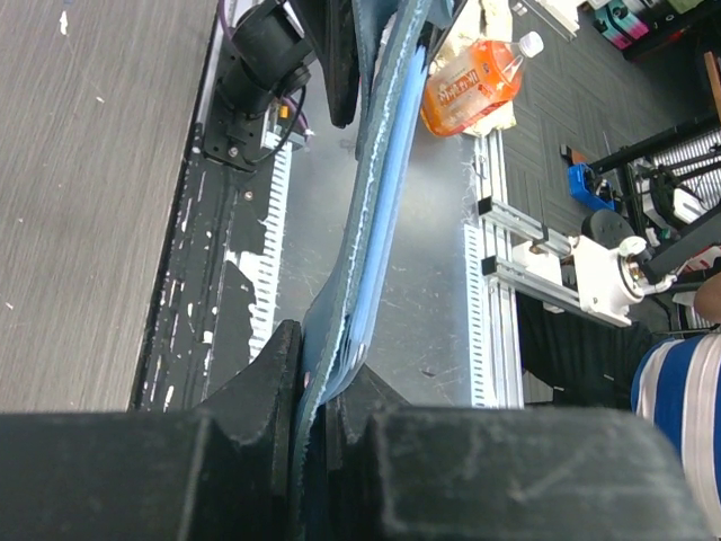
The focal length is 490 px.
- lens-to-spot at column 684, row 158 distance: 3.5m
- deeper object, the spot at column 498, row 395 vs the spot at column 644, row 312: the spot at column 644, row 312
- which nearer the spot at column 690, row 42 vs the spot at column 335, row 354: the spot at column 335, row 354
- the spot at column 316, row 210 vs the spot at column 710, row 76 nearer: the spot at column 316, row 210
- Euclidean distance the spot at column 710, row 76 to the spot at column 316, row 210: 2.9m
